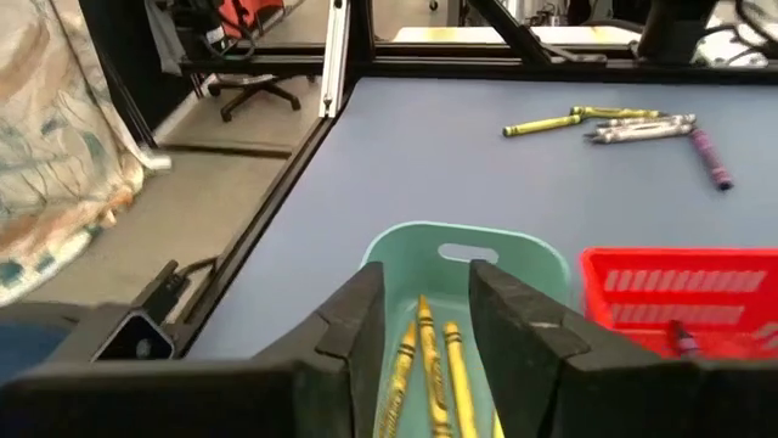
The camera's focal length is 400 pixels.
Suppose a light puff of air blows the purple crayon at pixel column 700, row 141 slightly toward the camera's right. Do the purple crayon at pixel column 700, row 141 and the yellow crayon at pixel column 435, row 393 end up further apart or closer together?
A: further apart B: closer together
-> A
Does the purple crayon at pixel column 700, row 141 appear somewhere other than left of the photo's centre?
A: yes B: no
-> A
